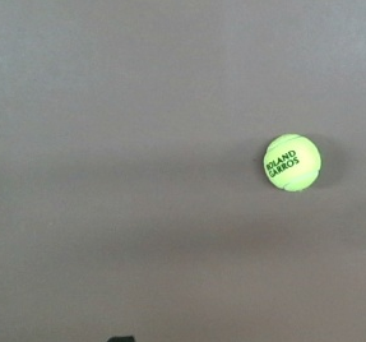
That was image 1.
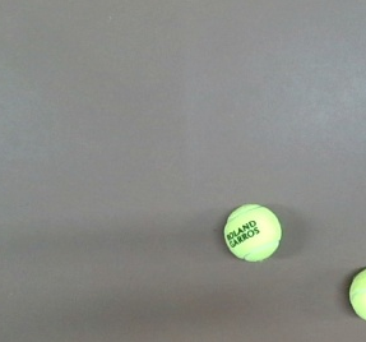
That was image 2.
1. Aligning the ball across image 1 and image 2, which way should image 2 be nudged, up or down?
Up
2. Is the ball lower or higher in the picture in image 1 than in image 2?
Higher
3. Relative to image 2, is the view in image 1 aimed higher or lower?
Lower
